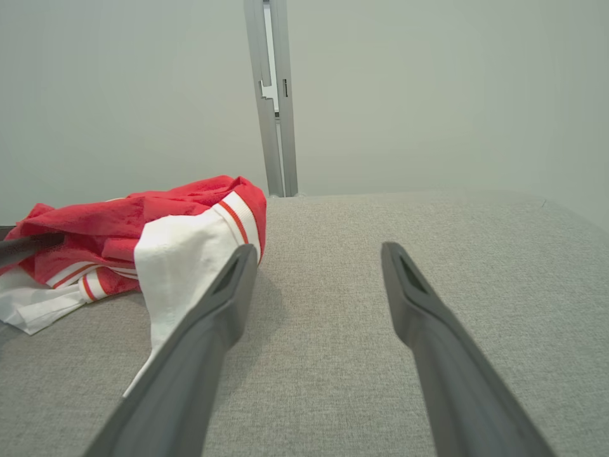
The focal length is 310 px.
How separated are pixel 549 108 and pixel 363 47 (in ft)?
1.403

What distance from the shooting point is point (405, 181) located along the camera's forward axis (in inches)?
29.89

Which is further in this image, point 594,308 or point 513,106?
point 513,106

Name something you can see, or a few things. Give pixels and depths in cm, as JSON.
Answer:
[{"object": "pale wall", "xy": [473, 95], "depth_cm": 65.5}, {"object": "metal post", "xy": [273, 95], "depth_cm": 67.7}]

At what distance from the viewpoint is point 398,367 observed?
21.5 centimetres

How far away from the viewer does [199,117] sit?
695 mm

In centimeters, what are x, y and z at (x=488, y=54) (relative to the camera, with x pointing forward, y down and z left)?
(61.6, -35.0, -37.1)

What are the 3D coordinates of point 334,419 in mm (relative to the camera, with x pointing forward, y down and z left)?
(190, 116, -19)

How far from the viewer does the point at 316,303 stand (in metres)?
0.266

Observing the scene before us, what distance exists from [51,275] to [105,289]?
0.177 feet

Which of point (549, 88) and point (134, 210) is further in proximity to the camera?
point (549, 88)

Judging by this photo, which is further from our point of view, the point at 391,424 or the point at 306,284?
the point at 306,284

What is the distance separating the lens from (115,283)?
0.280 meters

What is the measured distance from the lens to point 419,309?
80 mm

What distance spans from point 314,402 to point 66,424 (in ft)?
0.518

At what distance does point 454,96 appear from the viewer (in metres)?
0.658

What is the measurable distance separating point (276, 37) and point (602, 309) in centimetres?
66.0

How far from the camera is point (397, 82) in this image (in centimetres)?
65.1
